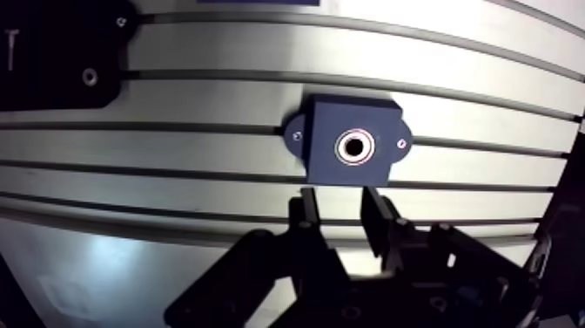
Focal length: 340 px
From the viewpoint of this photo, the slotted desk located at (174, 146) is 307 millimetres away.
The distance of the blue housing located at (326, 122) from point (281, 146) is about 56 millimetres.
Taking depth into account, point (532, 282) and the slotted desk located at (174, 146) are 295 millimetres apart.
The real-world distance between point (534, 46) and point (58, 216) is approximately 577 millimetres.
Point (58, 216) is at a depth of 353 millimetres.
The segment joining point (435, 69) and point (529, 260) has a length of 337 millimetres.
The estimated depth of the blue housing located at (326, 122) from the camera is 268 millimetres.
